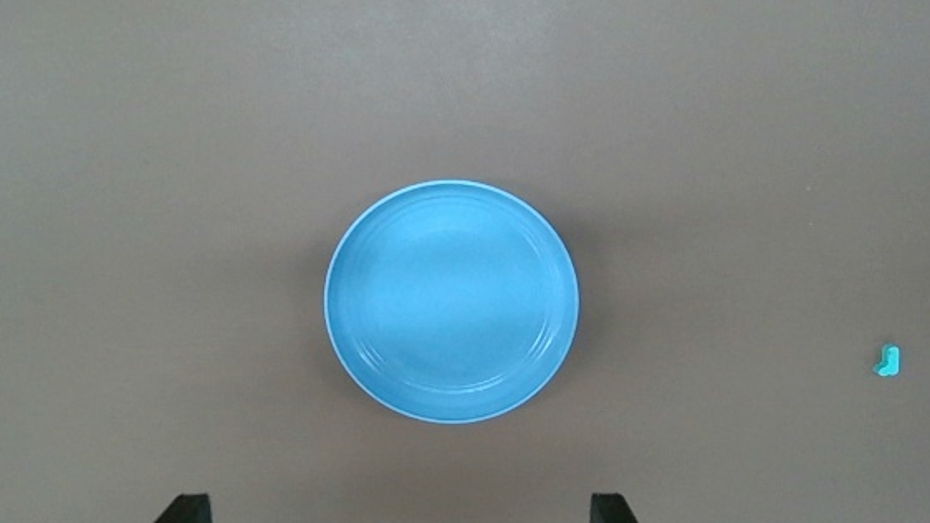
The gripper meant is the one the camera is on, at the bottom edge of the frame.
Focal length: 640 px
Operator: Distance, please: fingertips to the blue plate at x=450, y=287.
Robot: Distance from the claw tips to the blue plate at x=450, y=287 is estimated at 0.35 m.
